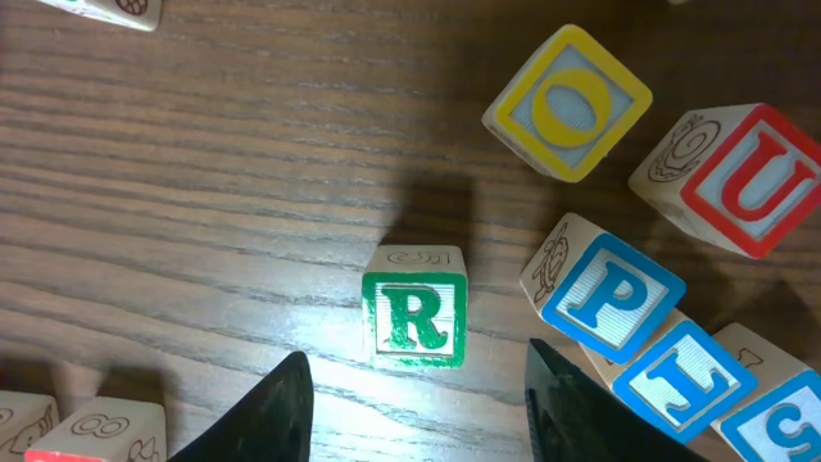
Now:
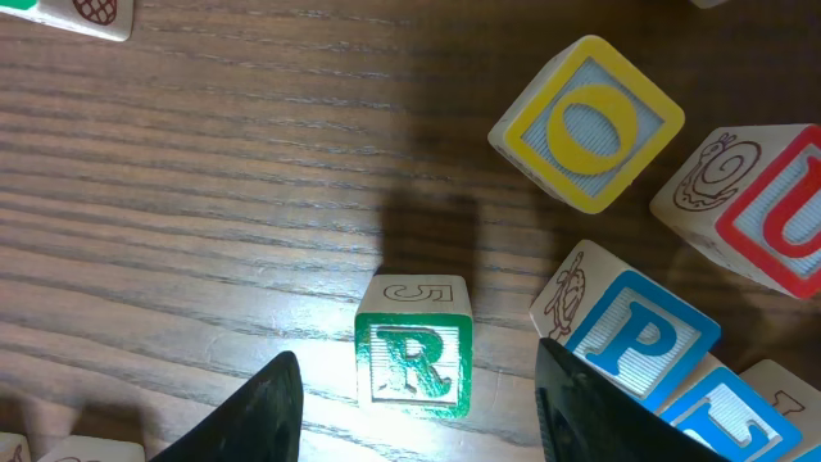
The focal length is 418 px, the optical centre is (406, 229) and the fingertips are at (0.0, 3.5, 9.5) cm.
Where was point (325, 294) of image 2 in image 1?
[333, 263]
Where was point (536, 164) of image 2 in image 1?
[523, 139]
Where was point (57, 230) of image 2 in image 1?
[87, 204]
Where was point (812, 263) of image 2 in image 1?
[765, 226]
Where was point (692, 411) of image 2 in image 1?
[661, 360]
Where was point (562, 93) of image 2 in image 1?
[545, 75]
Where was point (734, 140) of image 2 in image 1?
[700, 120]
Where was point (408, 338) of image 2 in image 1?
[409, 296]
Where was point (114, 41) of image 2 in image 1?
[144, 31]
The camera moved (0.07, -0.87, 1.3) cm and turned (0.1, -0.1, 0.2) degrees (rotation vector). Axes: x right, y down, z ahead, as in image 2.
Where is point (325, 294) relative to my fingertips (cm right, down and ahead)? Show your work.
Same point in image 1: (333, 263)
Lens distortion: small
Without the rotation = (333, 263) rotated by (-0.1, 0.1, -0.2) degrees = (334, 264)
Parallax in y = 264 - 294 = -30 px
Pixels from centre = 264 - 229 = 35 px
Depth = (focal length * move down - pixels from centre * move ahead) / parallax = (418 * (-0.87) - 35 * 1.3) / (-30) = (-363.66 - 45.5) / (-30) = -409.16 / (-30) = 13.6 cm
Right of the camera = (x - centre x) * depth / focal length = (325 - 406) * 13.6 / 418 = -2.6 cm
Down from the camera = (y - centre y) * depth / focal length = (294 - 229) * 13.6 / 418 = 2.1 cm
From the fingertips = (right, down, depth) - fingertips = (-2.6, 2.1, 13.6) - (0.0, 3.5, 9.5) = (-2.6, -1.4, 4.1) cm
Between the fingers? no
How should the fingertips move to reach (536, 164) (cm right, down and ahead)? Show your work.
Same point in image 1: (523, 139)
Lens distortion: small
Without the rotation = (523, 139) rotated by (-0.1, 0.1, -0.2) degrees = (523, 139)
Parallax in y = 139 - 164 = -25 px
Pixels from centre = 139 - 229 = -90 px
Depth = (focal length * move down - pixels from centre * move ahead) / parallax = (418 * (-0.87) - (-90) * 1.3) / (-25) = (-363.66 - (-117)) / (-25) = -246.66 / (-25) = 9.9 cm
Right of the camera = (x - centre x) * depth / focal length = (536 - 406) * 9.9 / 418 = 3.1 cm
Down from the camera = (y - centre y) * depth / focal length = (164 - 229) * 9.9 / 418 = -1.5 cm
From the fingertips = (right, down, depth) - fingertips = (3.1, -1.5, 9.9) - (0.0, 3.5, 9.5) = (3.1, -5.0, 0.4) cm
Between the fingers? no
